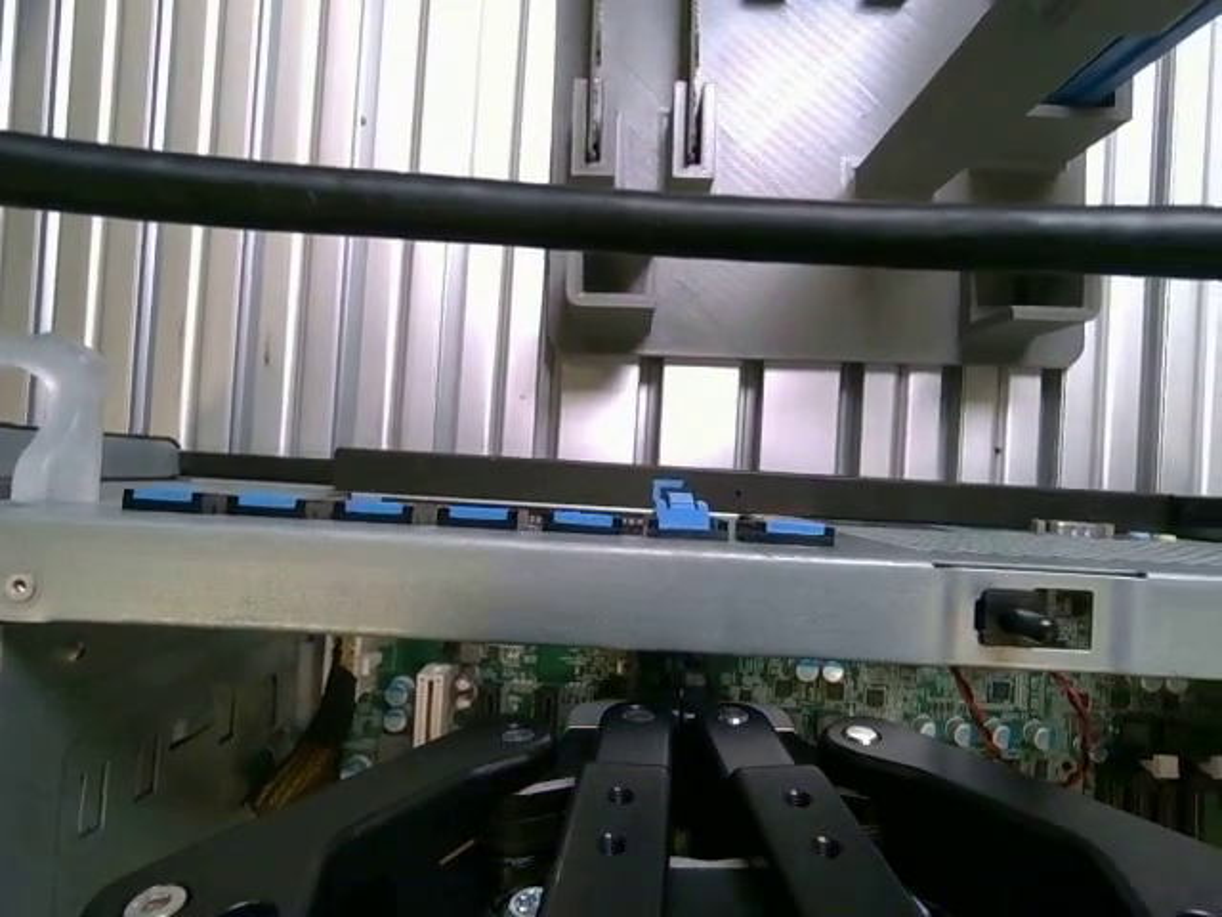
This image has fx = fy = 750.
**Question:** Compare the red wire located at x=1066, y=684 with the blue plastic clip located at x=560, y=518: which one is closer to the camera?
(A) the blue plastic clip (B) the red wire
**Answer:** (A) the blue plastic clip

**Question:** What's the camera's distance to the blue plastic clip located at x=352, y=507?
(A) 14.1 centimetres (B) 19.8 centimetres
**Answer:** (A) 14.1 centimetres

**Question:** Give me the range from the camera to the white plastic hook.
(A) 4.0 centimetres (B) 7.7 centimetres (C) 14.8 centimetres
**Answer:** (C) 14.8 centimetres

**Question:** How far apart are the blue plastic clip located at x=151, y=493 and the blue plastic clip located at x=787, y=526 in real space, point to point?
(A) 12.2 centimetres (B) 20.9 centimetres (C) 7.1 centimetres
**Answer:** (A) 12.2 centimetres

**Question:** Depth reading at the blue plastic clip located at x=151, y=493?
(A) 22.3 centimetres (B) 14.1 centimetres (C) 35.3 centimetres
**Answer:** (B) 14.1 centimetres

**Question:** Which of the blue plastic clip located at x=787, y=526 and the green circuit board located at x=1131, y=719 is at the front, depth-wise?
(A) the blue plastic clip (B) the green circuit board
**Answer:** (A) the blue plastic clip

